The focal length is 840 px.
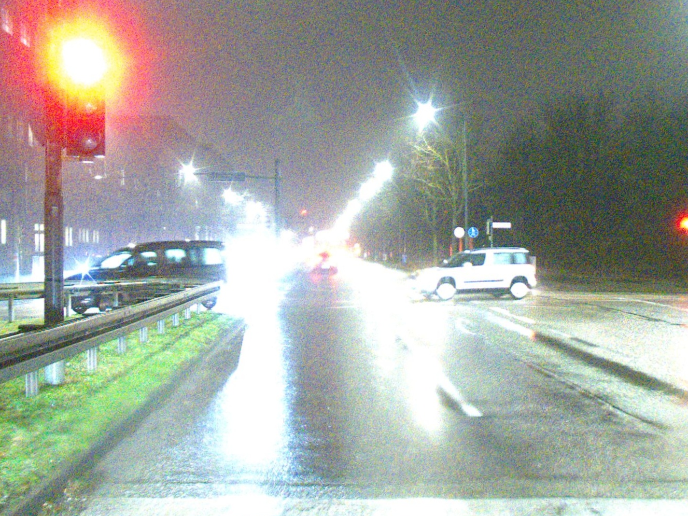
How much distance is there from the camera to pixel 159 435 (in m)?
7.23

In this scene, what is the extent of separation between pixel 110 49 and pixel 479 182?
4533cm

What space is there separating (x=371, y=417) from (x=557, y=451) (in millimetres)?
1941

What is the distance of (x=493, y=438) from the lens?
737 centimetres

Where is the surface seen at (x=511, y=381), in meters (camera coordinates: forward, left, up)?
(10.44, -2.10, -1.48)

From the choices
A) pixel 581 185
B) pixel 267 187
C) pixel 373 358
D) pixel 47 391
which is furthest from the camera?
pixel 581 185

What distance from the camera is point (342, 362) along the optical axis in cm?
1209

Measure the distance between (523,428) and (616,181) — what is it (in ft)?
163

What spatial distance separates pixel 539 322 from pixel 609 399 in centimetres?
986

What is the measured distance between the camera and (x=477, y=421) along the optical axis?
7972 millimetres

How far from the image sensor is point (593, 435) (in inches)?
289

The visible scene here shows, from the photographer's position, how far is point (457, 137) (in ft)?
184

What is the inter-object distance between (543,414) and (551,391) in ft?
4.47

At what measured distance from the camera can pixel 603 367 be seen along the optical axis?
11681 millimetres

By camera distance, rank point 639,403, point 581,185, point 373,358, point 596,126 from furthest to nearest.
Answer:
point 596,126
point 581,185
point 373,358
point 639,403

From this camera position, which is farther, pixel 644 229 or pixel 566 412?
pixel 644 229

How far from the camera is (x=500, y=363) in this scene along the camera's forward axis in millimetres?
12134

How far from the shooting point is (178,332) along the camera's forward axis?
1364cm

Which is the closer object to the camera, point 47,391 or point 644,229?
point 47,391

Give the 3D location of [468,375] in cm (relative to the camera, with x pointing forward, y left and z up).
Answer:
(1099, -164, -147)

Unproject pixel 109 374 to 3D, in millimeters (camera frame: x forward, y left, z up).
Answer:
(9278, 2590, -1222)

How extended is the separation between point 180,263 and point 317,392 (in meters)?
13.6

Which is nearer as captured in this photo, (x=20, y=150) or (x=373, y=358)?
(x=373, y=358)
